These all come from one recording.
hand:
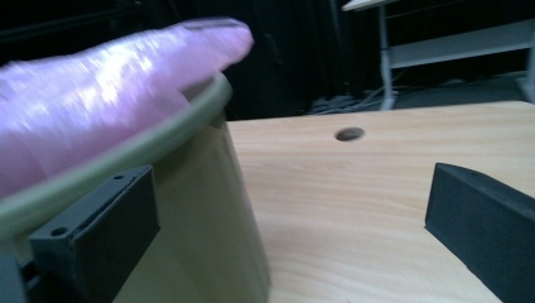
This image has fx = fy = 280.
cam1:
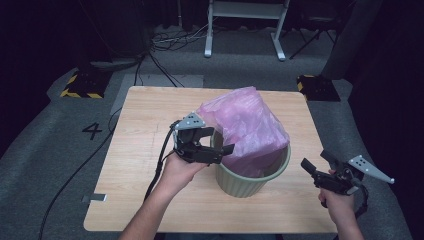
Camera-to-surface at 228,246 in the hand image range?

The depth is 19.7 cm.

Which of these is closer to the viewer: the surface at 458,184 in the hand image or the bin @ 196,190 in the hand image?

The surface at 458,184 in the hand image, it seems.

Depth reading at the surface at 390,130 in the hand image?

About 44.4 cm.

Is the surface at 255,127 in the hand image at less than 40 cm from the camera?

No.

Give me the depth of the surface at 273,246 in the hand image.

Approximately 31.0 cm.

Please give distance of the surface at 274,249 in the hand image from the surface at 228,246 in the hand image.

That's roughly 12.1 cm.

